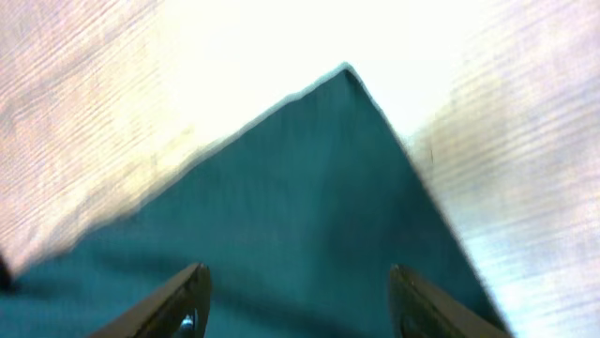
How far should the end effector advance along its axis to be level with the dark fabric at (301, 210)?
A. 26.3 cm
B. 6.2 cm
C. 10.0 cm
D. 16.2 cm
C

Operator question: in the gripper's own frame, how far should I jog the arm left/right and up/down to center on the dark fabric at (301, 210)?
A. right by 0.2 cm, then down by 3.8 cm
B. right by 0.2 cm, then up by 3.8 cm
A

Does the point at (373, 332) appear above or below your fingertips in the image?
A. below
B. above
A

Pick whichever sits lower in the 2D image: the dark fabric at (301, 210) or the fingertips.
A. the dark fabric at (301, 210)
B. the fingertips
B

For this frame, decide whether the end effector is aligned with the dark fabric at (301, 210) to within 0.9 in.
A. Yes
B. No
B

